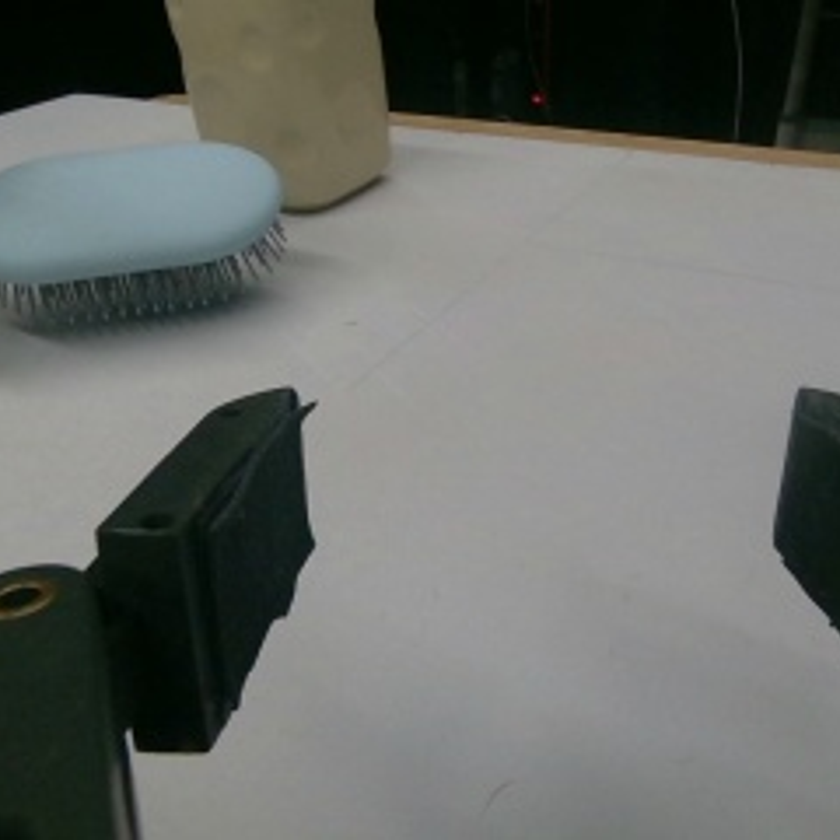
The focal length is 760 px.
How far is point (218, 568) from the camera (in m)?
0.07
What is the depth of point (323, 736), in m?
0.15
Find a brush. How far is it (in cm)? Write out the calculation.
Position in the image: (120, 236)
Endpoints: (81, 156), (99, 320)
Size in the image = √((99 - 81)² + (320 - 156)²) = 165 px
Actual size ≈ 6.2 cm
Distance from the camera = focal length × actual size / size in the image = 760 × 6.2 / 165 = 28.6 cm
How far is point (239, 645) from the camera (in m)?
0.08
